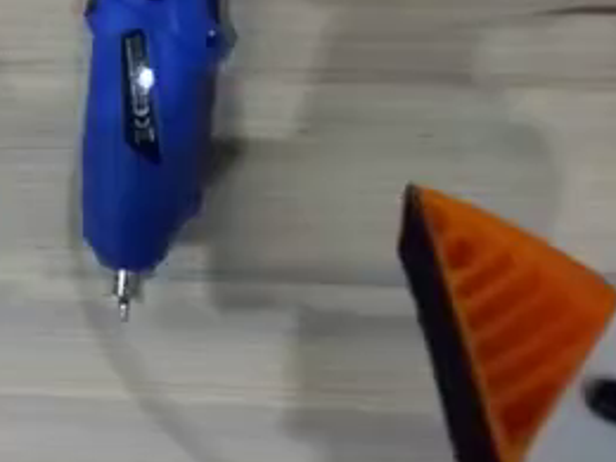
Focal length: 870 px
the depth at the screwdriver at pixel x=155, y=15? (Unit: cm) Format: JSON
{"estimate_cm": 31.6}
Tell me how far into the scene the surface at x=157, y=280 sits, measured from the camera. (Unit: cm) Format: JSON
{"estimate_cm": 38.1}
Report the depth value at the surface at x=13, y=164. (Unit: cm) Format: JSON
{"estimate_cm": 36.4}
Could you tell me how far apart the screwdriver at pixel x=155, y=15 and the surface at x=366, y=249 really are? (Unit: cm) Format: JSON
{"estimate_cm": 14.0}
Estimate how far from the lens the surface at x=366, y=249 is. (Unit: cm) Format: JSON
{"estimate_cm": 38.7}
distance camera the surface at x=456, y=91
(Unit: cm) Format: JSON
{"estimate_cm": 37.6}
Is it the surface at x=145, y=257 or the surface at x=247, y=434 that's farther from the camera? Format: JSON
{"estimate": "surface at x=247, y=434"}
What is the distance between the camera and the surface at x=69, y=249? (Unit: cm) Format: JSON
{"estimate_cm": 37.4}
